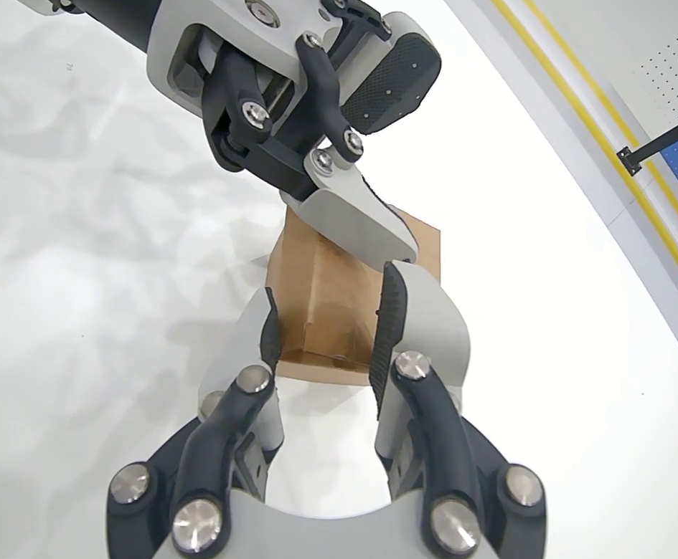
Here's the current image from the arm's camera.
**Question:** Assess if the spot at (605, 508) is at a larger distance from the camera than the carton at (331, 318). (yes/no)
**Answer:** Yes

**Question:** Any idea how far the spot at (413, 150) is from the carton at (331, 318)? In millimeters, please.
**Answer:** Roughly 244 millimeters in a straight line.

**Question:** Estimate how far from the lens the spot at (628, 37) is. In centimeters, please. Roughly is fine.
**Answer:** About 148 centimeters.

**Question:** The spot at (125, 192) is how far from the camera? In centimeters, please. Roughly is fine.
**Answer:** About 22 centimeters from the camera.

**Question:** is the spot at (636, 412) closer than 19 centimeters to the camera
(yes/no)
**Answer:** No

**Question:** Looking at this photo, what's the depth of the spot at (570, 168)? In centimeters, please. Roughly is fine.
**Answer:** 148 centimeters.

